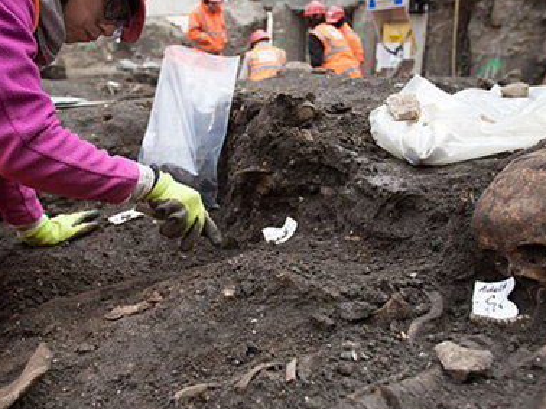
From where this photo was taken, how far away is the yellow-green glove located at 59,229 (m)?
1.163
Find out if the crumpled plastic bag is farther than 3 meters from the camera
No
Relative to the camera, is the point at 272,377 farther off than the point at 299,166?
No
How far into the scene is the small stone in dirt located at 462,360, counting from the camera (m)?
0.573
am i right that the point at 12,198 is further from camera than the point at 25,132
Yes
How far is the yellow-green glove located at 59,229 located from the point at 25,132 (m)?
0.559
How far apart are the small stone in dirt located at 462,360 and the crumpled plastic bag located at 191,117 in real space, point to point (m)?
0.877
